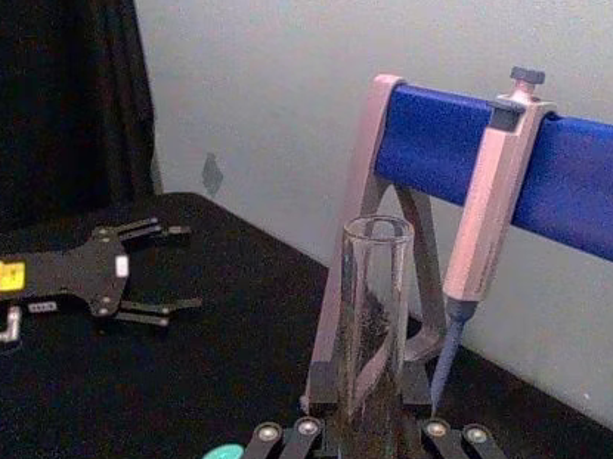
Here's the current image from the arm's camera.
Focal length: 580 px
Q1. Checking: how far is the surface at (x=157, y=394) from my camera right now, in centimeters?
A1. 51.7 cm

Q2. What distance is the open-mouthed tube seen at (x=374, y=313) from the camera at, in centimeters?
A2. 13.6 cm

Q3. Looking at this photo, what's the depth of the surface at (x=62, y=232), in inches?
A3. 32.8 in

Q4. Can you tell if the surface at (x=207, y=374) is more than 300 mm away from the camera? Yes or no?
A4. yes

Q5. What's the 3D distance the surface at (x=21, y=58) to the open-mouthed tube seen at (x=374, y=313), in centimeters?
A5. 96.8 cm

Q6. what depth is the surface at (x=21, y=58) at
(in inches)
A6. 36.7 in

